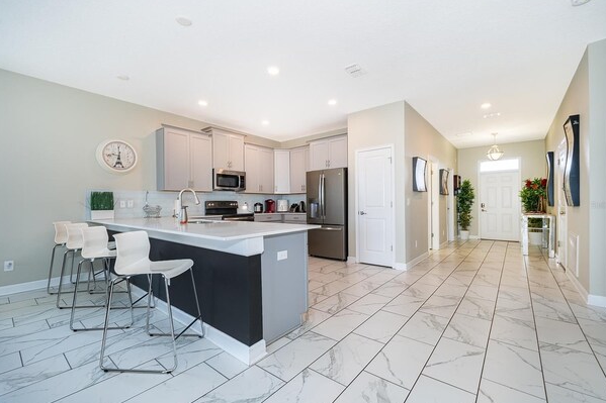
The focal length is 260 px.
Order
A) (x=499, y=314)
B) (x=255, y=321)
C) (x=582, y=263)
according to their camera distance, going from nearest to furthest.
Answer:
(x=255, y=321)
(x=499, y=314)
(x=582, y=263)

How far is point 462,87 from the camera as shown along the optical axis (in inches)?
154

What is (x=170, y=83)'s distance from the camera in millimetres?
3729

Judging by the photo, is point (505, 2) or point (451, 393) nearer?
point (451, 393)

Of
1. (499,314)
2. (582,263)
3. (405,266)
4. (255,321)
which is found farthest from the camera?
(405,266)

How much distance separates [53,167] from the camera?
3693 millimetres

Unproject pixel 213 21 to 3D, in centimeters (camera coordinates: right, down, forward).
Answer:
(-82, -166, 247)

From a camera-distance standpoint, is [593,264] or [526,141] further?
[526,141]

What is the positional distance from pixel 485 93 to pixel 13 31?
584 cm

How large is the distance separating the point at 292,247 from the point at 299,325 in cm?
74

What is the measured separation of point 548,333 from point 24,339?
14.7ft

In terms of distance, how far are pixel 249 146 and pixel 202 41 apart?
134 inches

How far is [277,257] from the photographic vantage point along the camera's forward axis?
7.28 feet

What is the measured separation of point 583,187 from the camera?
10.1ft

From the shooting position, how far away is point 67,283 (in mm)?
3779

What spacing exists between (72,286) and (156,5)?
3789mm

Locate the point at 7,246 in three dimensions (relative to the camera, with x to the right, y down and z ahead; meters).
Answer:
(-3.76, 0.58, 3.37)

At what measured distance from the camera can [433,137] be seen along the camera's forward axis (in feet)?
19.6

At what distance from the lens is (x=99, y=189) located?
409 centimetres

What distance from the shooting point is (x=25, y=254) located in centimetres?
350

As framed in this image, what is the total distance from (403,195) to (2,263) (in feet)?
18.5

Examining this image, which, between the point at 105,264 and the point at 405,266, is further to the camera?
the point at 405,266

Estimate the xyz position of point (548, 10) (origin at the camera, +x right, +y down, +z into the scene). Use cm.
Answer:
(218, -169, 237)
